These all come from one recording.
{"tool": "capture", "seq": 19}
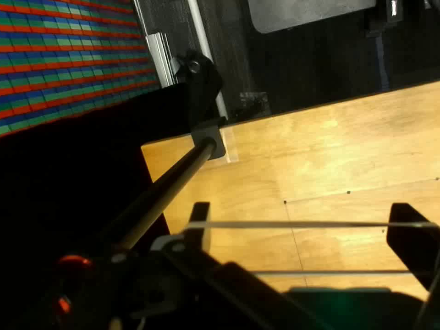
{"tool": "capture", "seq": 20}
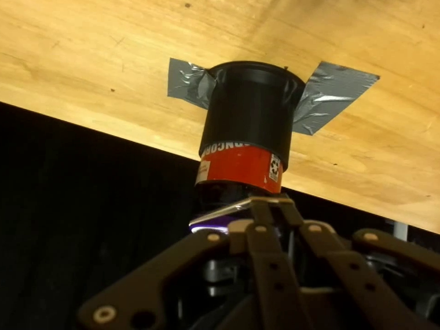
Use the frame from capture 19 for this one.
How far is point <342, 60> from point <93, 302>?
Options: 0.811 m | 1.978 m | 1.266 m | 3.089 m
1.266 m
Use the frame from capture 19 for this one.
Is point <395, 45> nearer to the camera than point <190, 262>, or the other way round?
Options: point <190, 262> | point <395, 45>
point <190, 262>
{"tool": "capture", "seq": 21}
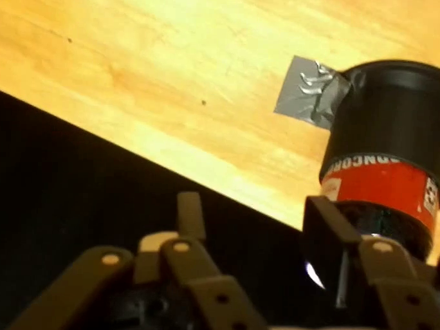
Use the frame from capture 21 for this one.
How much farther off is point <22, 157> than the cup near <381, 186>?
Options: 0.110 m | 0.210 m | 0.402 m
0.402 m
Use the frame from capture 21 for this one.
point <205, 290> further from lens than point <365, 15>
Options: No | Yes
No
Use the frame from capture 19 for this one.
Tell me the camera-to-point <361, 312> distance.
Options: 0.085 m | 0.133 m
0.085 m
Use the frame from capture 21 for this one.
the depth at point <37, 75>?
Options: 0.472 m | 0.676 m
0.472 m
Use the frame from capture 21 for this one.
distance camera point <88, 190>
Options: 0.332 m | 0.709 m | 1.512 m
0.709 m
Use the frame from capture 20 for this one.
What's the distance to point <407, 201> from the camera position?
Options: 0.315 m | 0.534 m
0.534 m
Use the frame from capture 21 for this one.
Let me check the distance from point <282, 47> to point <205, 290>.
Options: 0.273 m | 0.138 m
0.273 m
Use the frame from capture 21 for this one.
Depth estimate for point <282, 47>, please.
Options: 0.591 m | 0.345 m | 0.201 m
0.345 m
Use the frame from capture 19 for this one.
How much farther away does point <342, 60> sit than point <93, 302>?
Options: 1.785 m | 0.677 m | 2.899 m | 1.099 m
1.099 m
